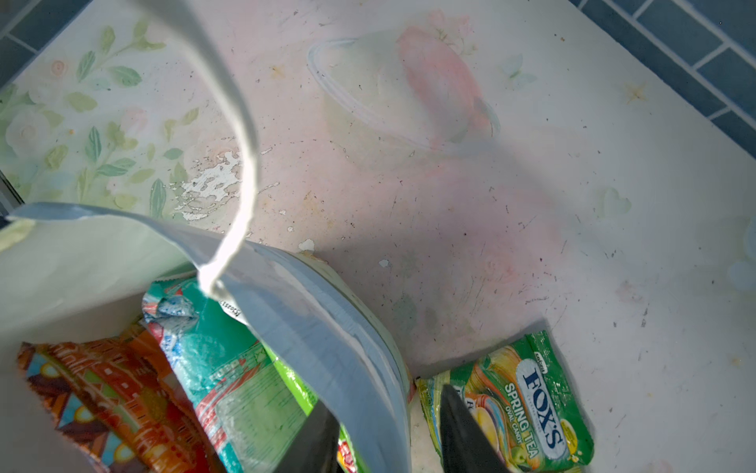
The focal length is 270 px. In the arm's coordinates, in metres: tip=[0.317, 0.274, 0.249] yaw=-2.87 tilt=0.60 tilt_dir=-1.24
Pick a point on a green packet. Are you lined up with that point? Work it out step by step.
Green packet: at (513, 390)
Spot straight below the gripper: (390, 317)
Offset right in the image ≈ 0.131 m
Offset up in the image ≈ -0.067 m
Image right, in the arm's axes = (cos(yaw), sin(yaw)) = (cos(-2.87), sin(-2.87)) = (-0.963, -0.268)
Image up, in the arm's axes = (-sin(yaw), cos(yaw)) = (0.268, -0.963)
Move = offset right · image right + offset up · image up = 0.131 · (-0.963, -0.268) + (-0.067) · (0.268, -0.963) = (-0.144, 0.029) m
Target = tip + move = (0.317, 0.274) + (-0.144, 0.029) = (0.173, 0.303) m
Length of the move = √((-0.144)² + 0.029²) = 0.147 m
Lined up (within 0.02 m)? 0.147 ≥ 0.02, so no
